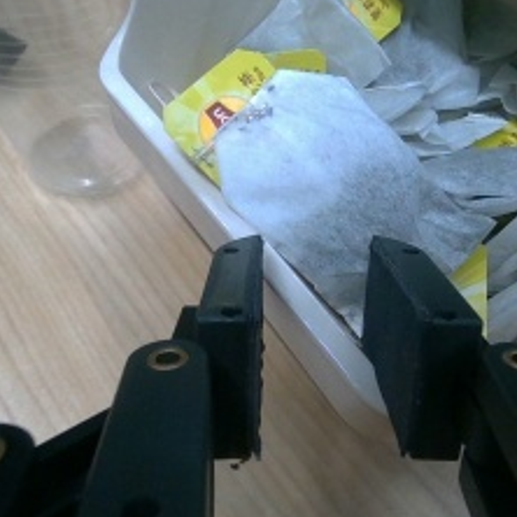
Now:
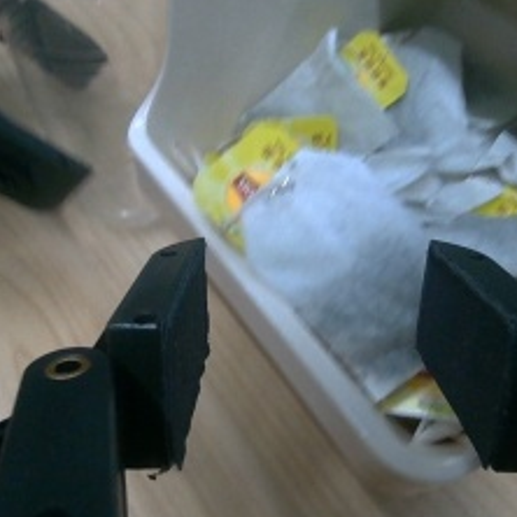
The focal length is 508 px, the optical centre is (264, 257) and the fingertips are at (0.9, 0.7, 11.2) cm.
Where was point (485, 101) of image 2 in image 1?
[487, 34]
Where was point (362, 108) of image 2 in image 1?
[352, 38]
